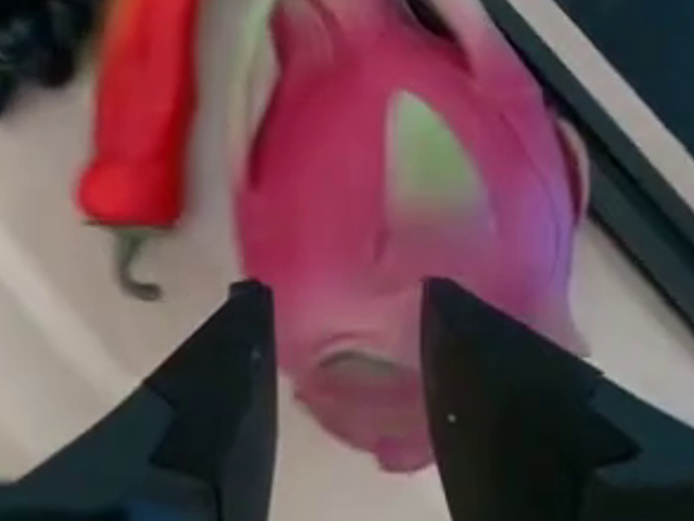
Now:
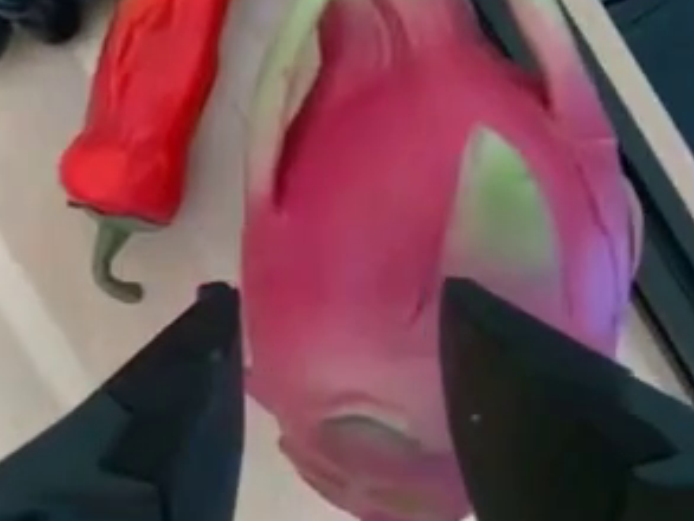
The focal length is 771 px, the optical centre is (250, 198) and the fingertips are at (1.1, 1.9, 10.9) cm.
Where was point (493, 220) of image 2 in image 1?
[423, 169]
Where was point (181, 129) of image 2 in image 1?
[172, 142]
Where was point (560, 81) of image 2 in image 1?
[475, 47]
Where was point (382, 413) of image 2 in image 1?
[366, 345]
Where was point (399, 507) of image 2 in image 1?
[401, 431]
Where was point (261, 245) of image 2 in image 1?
[246, 223]
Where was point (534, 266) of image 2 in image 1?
[463, 203]
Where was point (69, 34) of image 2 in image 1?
[65, 77]
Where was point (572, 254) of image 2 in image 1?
[500, 191]
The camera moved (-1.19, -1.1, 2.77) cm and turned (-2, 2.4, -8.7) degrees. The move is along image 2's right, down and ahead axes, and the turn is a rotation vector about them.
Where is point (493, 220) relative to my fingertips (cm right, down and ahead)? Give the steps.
Same point in image 1: (423, 169)
Lens distortion: small
With the camera's turn undone = (423, 169) rotated by (2, -2.4, 8.7) degrees = (394, 166)
Disparity in x = 394 - 493 = -99 px
Pixels from centre = 394 - 250 = 144 px
Depth = (focal length × move right - pixels from centre × move ahead) / disparity = (771 × (-1.19) - 144 × 2.77) / (-99) = (-917.49 - 398.88) / (-99) = -1316.37 / (-99) = 13.3 cm
Right of the camera = (x - centre x) × depth / focal length = (493 - 250) × 13.3 / 771 = 4.2 cm
Down from the camera = (y - centre y) × depth / focal length = (220 - 198) × 13.3 / 771 = 0.4 cm
Offset = (right, down, depth) - fingertips = (4.2, 0.4, 13.3) - (1.1, 1.9, 10.9) = (3.1, -1.5, 2.4) cm
Between the fingers? no
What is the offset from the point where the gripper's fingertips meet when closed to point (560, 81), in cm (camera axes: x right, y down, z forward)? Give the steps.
Same point in image 1: (475, 47)
Lens distortion: small
With the camera's turn undone = (475, 47) rotated by (2, -2.4, 8.7) degrees = (464, 54)
Disparity in x = 464 - 560 = -96 px
Pixels from centre = 464 - 250 = 214 px
Depth = (focal length × move right - pixels from centre × move ahead) / disparity = (771 × (-1.19) - 214 × 2.77) / (-96) = (-917.49 - 592.78) / (-96) = -1510.27 / (-96) = 15.7 cm
Right of the camera = (x - centre x) × depth / focal length = (560 - 250) × 15.7 / 771 = 6.3 cm
Down from the camera = (y - centre y) × depth / focal length = (81 - 198) × 15.7 / 771 = -2.4 cm
Offset = (right, down, depth) - fingertips = (6.3, -2.4, 15.7) - (1.1, 1.9, 10.9) = (5.2, -4.3, 4.8) cm
Between the fingers? no
